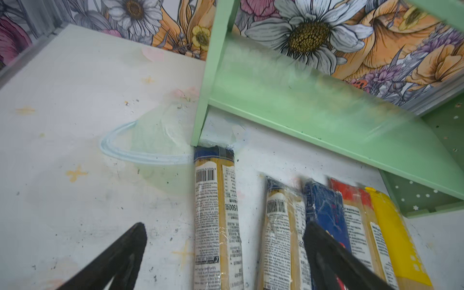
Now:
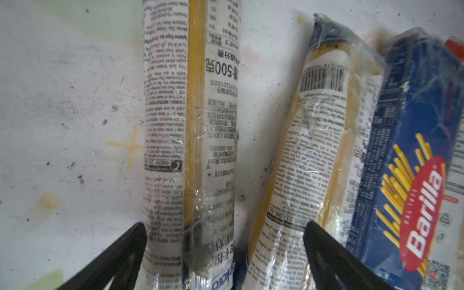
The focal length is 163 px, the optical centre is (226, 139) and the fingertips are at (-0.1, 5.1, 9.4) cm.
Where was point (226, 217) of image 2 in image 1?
out of view
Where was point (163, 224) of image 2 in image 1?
out of view
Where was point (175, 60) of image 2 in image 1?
[213, 206]
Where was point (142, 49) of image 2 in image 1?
[194, 199]
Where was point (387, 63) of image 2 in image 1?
[304, 194]
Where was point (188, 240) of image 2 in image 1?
out of view
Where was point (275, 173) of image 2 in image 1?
[263, 261]
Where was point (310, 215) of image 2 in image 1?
[285, 285]
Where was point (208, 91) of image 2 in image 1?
[227, 219]
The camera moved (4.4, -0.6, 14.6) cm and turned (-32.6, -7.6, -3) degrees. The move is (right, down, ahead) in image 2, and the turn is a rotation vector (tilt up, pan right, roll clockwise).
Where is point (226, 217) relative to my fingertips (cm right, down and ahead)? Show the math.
Match in image 1: out of view, so can't triangulate
Depth by eye ≈ 11.2 cm
Right of the camera ≈ 0.0 cm
Down from the camera ≈ 5.0 cm
From the fingertips = (right, down, depth) - fingertips = (0.0, 5.0, 11.2) - (-0.1, 5.1, 9.4) = (0.1, -0.1, 1.8) cm
Between the fingers? no
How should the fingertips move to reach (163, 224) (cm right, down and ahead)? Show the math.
Match in image 1: out of view, so can't triangulate
Depth by eye ≈ 9.8 cm
Right of the camera ≈ -3.8 cm
Down from the camera ≈ 4.8 cm
From the fingertips = (right, down, depth) - fingertips = (-3.8, 4.8, 9.8) - (-0.1, 5.1, 9.4) = (-3.7, -0.3, 0.4) cm
Between the fingers? maybe
